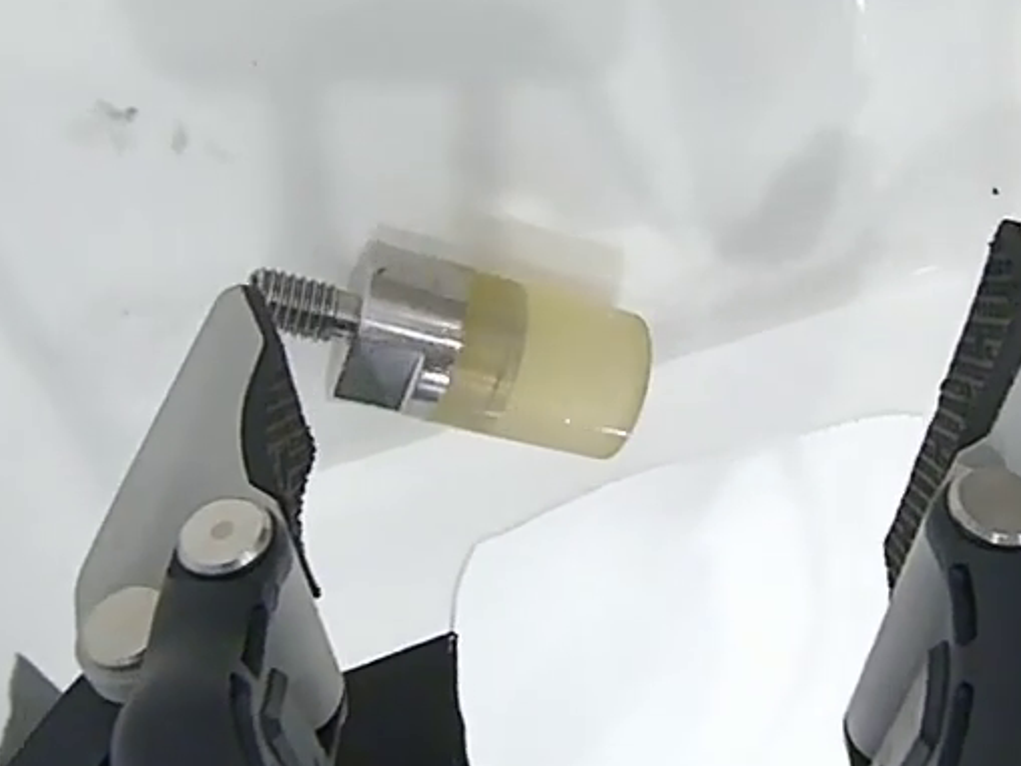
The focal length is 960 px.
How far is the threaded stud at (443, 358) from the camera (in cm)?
14.4
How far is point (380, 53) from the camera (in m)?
0.14
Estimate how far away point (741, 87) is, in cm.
15.1
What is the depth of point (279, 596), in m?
0.09
